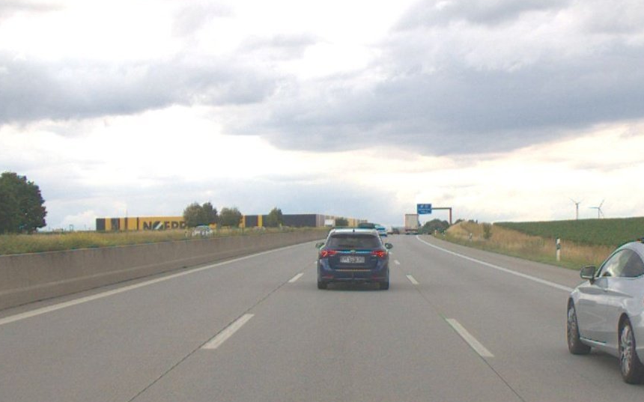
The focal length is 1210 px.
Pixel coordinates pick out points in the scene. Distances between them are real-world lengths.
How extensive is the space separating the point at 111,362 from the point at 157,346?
1835mm

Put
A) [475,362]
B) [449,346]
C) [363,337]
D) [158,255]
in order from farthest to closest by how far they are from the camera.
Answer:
[158,255]
[363,337]
[449,346]
[475,362]

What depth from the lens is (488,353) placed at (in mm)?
14658

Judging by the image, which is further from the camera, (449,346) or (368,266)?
(368,266)

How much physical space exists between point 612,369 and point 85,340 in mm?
6859

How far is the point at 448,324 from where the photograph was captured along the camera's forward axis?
19282 mm

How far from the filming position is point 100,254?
3032cm

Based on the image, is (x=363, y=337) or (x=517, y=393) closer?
(x=517, y=393)

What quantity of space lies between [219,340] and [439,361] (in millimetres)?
3504

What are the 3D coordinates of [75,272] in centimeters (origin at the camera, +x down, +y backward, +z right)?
(153, -2743, -555)

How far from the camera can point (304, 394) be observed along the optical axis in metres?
11.0

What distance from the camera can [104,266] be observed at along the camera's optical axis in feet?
100

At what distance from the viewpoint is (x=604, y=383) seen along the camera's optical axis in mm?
11834

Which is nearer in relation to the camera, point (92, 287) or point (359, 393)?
point (359, 393)

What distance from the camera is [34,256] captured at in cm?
2434

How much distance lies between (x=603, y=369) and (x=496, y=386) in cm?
201

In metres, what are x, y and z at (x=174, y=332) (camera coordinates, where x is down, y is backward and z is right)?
(1.79, -17.38, -2.11)

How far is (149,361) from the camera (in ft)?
44.9

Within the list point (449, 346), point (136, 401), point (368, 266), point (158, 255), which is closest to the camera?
point (136, 401)

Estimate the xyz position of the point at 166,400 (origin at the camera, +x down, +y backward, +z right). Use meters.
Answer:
(1.69, -10.74, -1.37)

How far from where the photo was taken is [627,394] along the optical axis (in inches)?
438

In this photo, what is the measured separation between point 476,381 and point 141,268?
24.3 metres

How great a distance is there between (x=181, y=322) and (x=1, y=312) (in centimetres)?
386
